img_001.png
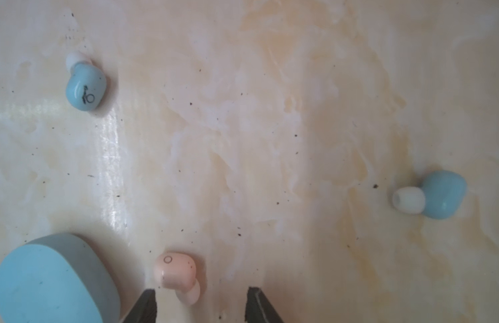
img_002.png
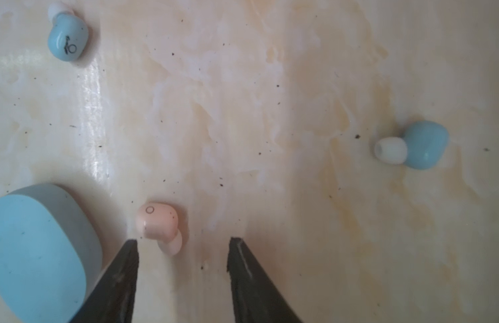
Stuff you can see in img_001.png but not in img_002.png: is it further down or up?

up

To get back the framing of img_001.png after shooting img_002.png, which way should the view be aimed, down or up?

up

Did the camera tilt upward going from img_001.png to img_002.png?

no

